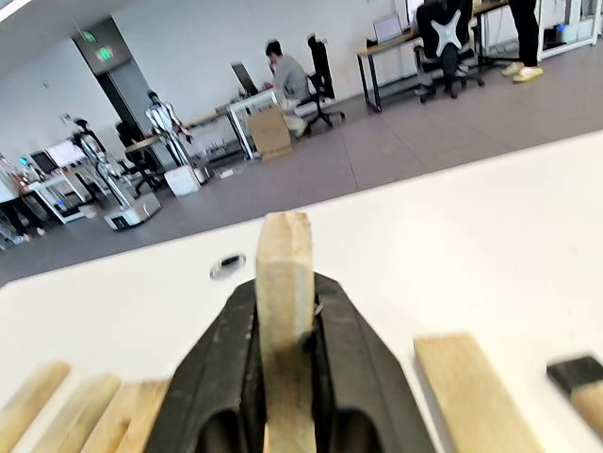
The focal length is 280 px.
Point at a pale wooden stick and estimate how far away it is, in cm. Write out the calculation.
Position in the image: (285, 268)
Edges: (260, 334), (310, 332)
Span in the image = √((310 − 260)² + (334 − 332)²) = 50 px
True span ≈ 1.2 cm
Distance = focal length × true span ÷ span in the image = 280 × 1.2 ÷ 50 = 6.7 cm
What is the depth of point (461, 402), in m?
0.16
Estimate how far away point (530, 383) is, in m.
0.16
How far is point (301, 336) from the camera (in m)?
0.07
